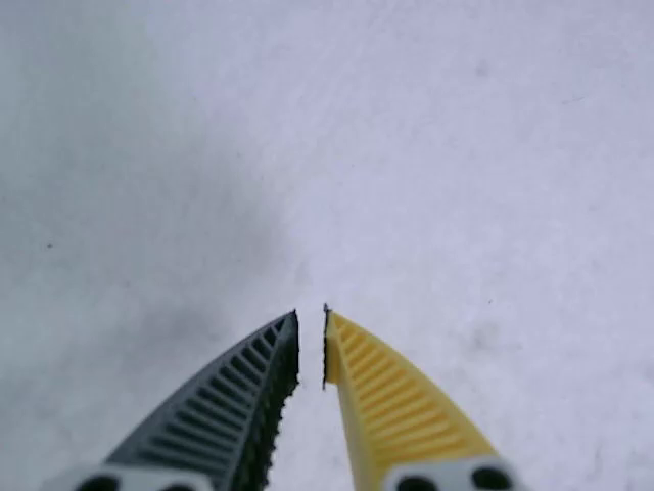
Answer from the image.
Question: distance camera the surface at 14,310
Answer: 13.5 cm

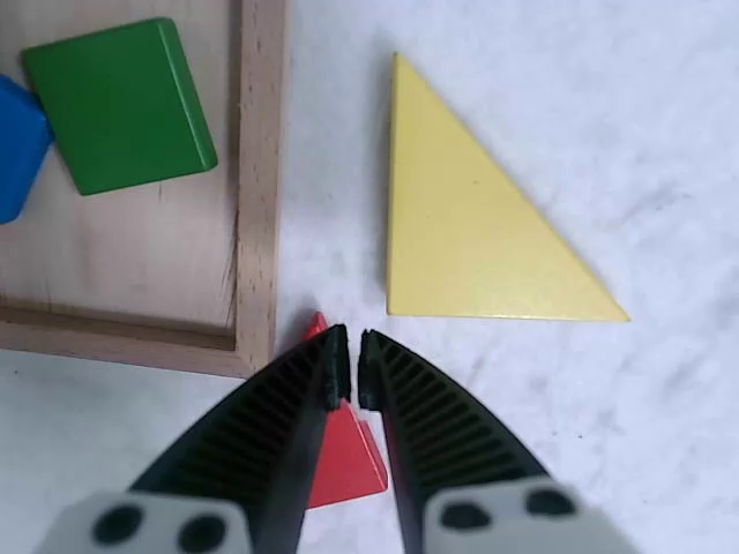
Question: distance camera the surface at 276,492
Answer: 8.3 cm

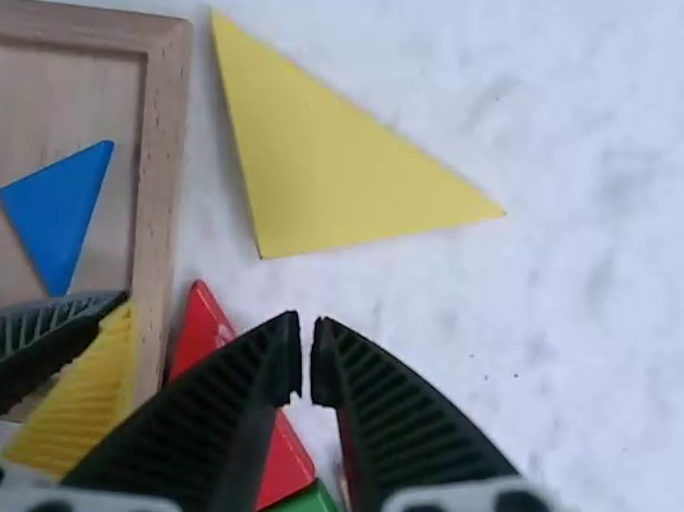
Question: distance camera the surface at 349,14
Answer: 16.0 cm

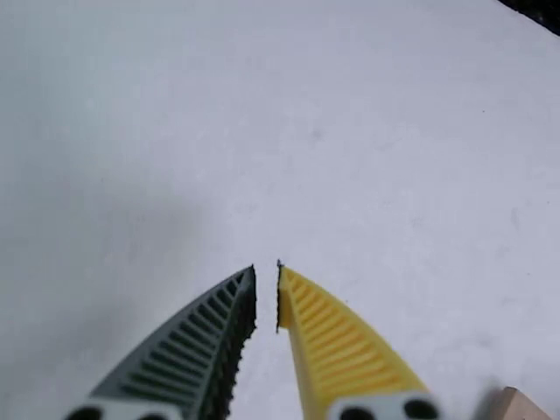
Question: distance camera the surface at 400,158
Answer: 21.6 cm

